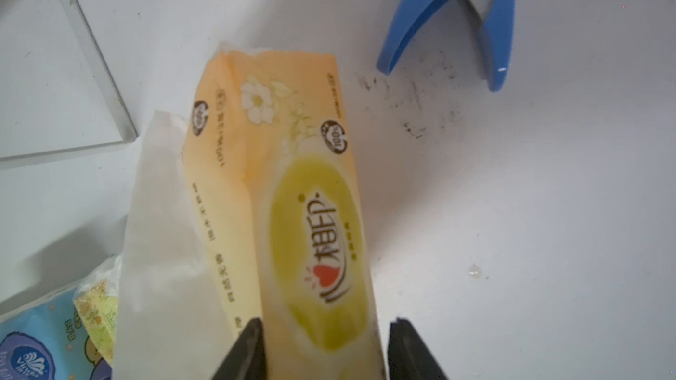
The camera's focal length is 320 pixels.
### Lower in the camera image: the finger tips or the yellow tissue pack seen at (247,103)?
the finger tips

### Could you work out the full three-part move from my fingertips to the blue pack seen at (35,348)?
left 17.0 cm / down 9.3 cm / forward 5.8 cm

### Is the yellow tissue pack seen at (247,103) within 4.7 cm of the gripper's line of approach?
no

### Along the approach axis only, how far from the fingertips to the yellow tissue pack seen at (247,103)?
about 2.1 cm

